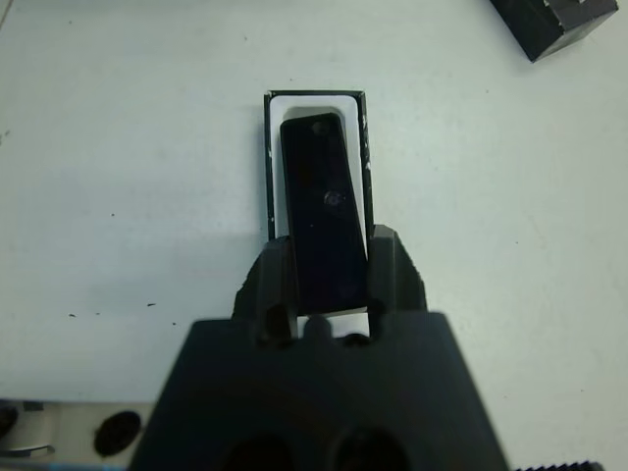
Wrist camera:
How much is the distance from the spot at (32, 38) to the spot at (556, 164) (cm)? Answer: 30.4
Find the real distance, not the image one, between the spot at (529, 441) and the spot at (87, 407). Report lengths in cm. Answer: 22.6
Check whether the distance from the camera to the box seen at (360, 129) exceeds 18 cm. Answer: no
